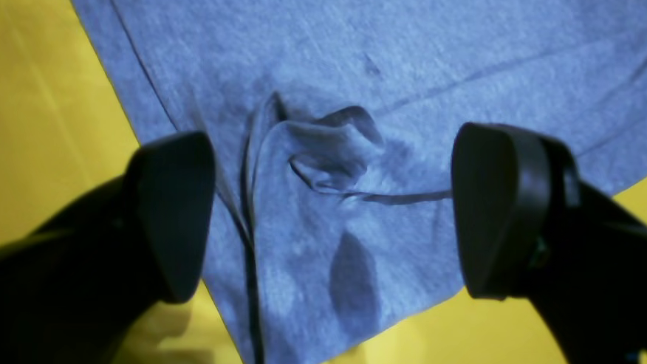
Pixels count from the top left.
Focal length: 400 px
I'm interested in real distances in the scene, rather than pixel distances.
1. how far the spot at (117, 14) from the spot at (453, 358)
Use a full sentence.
A straight line from the spot at (117, 14) to the spot at (453, 358) would be 26.8 cm long.
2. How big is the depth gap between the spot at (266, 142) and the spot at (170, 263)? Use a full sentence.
Along the optical axis, the spot at (266, 142) is offset behind the spot at (170, 263) by 11.2 cm.
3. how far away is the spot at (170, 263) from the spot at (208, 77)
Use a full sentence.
The spot at (170, 263) lies at a distance from the spot at (208, 77) of about 16.6 cm.
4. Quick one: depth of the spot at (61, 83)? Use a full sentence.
Along the camera's viewing axis, the spot at (61, 83) is 21.7 cm out.
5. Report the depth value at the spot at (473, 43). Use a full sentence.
Seen from the camera, the spot at (473, 43) lies at a depth of 27.6 cm.
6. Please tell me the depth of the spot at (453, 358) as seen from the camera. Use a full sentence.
Seen from the camera, the spot at (453, 358) lies at a depth of 21.5 cm.
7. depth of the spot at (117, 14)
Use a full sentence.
From the lens, the spot at (117, 14) is about 23.1 cm away.
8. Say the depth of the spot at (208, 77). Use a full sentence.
As far as I can tell, the spot at (208, 77) is 22.9 cm from the camera.
